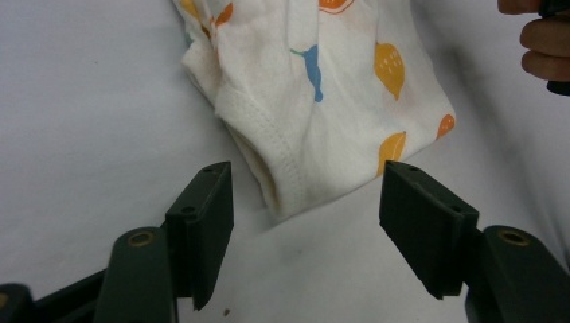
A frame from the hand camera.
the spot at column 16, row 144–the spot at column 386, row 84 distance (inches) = 6
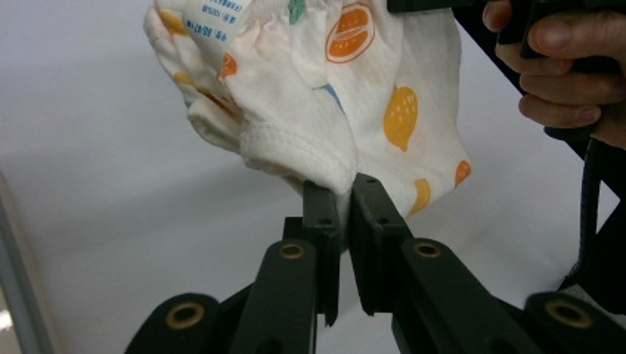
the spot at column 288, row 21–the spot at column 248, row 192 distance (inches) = 6
